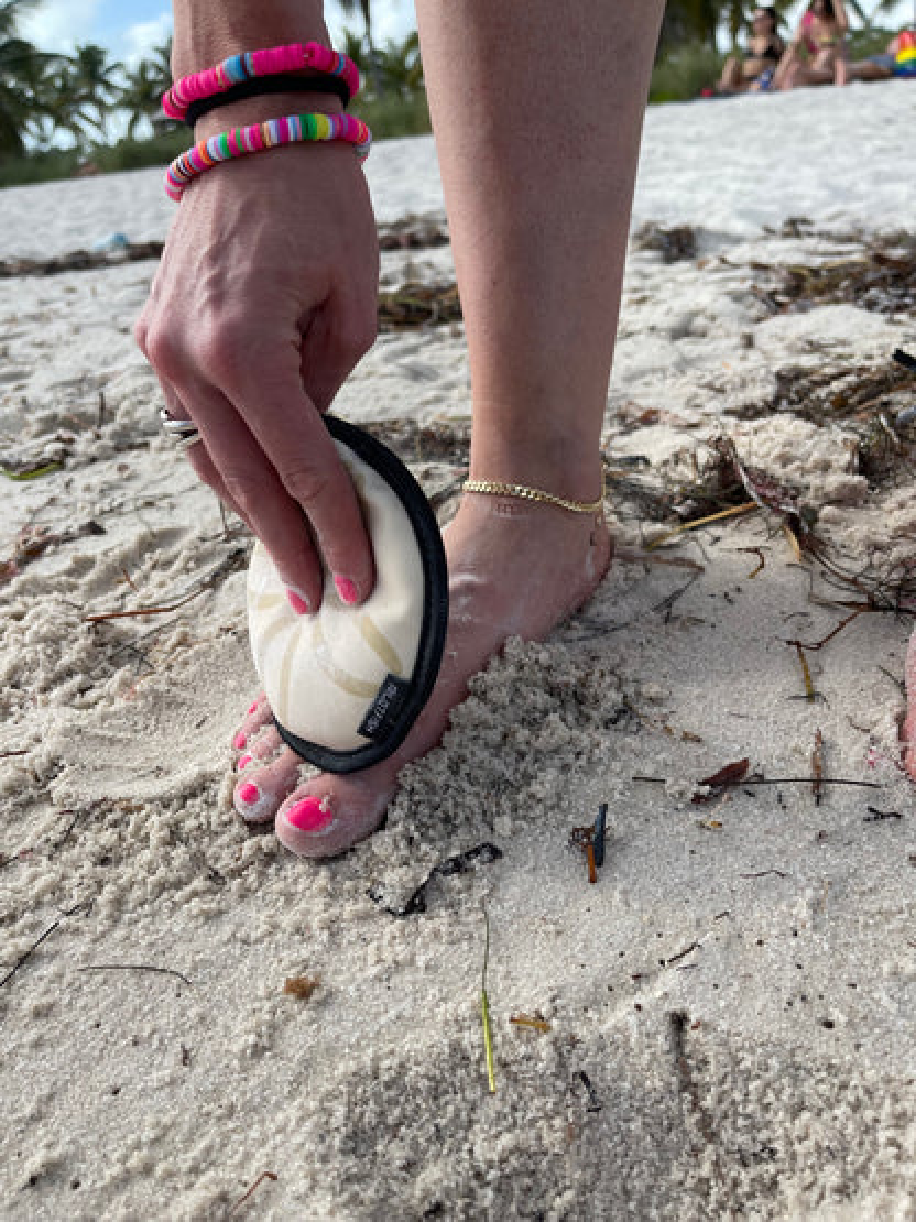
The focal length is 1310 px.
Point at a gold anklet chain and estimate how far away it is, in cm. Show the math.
Pixel: (533, 496)
Opposite edges: (463, 485), (602, 507)
Size in pixels = sqrt((602 - 463)^2 + (507 - 485)^2) = 141 px
True size: about 6.6 cm
Distance from the camera = focal length * true size / size in pixels = 1310 * 6.6 / 141 = 61.3 cm
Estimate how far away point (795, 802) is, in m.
0.511
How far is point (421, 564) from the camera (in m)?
0.521
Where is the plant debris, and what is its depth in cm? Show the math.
Pixel: (439, 873)
Opposite edges: (384, 908), (500, 848)
Size in pixels = sqrt((500 - 384)^2 + (908 - 848)^2) = 131 px
True size: about 5.1 cm
Distance from the camera = focal length * true size / size in pixels = 1310 * 5.1 / 131 = 51.0 cm
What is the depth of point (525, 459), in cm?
61.1
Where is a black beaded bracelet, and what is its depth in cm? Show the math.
Pixel: (267, 86)
Opposite edges: (188, 108), (342, 80)
Size in pixels = sqrt((342 - 188)^2 + (108 - 80)^2) = 157 px
True size: about 5.5 cm
Distance from the camera = focal length * true size / size in pixels = 1310 * 5.5 / 157 = 45.9 cm
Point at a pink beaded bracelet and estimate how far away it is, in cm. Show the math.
Pixel: (265, 142)
Opposite edges: (166, 170), (362, 122)
Size in pixels = sqrt((362 - 166)^2 + (170 - 122)^2) = 202 px
True size: about 7.0 cm
Distance from the camera = focal length * true size / size in pixels = 1310 * 7.0 / 202 = 45.4 cm
